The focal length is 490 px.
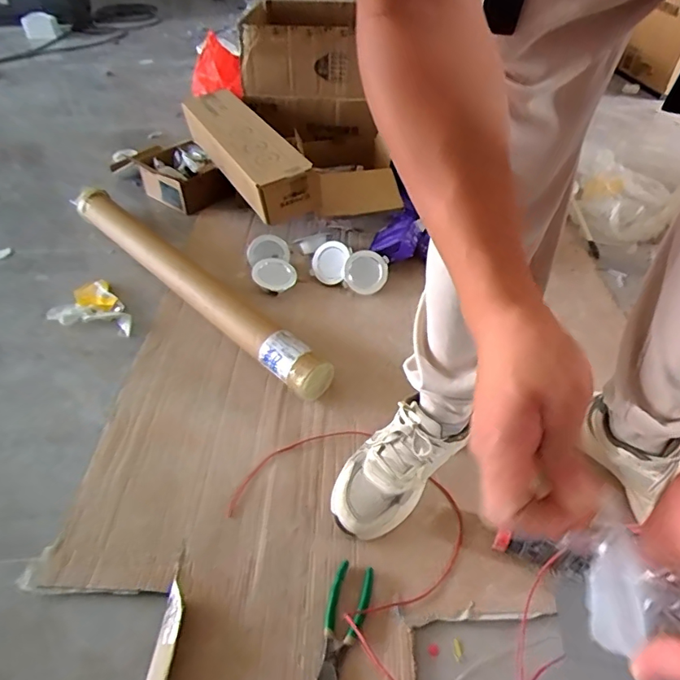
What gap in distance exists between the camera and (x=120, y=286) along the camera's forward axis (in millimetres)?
1028

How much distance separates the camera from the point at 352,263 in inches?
40.27

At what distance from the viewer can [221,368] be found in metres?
0.893

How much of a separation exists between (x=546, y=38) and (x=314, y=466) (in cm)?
59.9

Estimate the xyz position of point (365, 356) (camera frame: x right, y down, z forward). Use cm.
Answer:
(4.8, 3.1, 91.4)

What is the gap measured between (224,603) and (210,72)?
66.65 inches

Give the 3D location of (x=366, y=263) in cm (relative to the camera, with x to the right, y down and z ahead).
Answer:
(5.5, -16.0, 102.5)

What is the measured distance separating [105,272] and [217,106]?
1.802ft

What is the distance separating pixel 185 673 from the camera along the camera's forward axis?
55.0 cm

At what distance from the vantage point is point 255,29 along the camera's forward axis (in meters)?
1.288

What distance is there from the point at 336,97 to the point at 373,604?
48.22 inches

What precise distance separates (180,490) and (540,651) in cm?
51.0

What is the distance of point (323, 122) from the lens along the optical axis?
53.40 inches

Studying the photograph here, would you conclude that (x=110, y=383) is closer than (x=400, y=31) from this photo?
No

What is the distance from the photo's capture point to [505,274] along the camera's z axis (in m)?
0.306

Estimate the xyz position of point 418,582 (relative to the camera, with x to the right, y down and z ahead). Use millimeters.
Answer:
(100, 311, 629)

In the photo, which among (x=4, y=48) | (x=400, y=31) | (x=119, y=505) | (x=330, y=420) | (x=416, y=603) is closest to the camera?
(x=400, y=31)

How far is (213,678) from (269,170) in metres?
0.893

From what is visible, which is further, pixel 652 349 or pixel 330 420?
pixel 330 420

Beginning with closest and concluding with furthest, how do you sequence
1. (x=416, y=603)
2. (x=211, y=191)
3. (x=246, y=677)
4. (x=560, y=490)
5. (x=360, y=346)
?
1. (x=560, y=490)
2. (x=246, y=677)
3. (x=416, y=603)
4. (x=360, y=346)
5. (x=211, y=191)

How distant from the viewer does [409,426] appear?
0.677m

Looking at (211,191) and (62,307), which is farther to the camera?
(211,191)

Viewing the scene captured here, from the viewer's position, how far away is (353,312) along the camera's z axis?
3.244 feet
